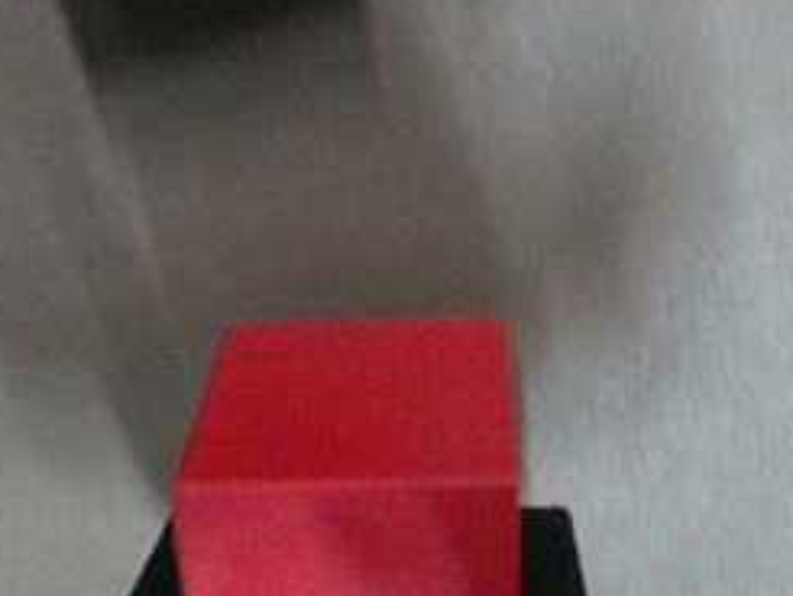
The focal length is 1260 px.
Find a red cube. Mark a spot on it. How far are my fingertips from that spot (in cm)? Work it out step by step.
Where the fingertips would meet: at (369, 575), depth ≈ 16.4 cm
Red cube: at (354, 468), depth ≈ 12.4 cm
Forward = object depth - fingertip depth = 12.4 - 16.4 = -4.0 cm
Right of the fingertips ≈ 0.1 cm
Down from the fingertips ≈ -2.5 cm
Straight-line distance = √(forward² + right² + down²) = √((-4.0)² + 0.1² + (-2.5)²) = 4.7 cm
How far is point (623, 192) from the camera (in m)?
0.160
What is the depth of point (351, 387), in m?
0.137
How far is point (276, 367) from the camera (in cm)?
14.1
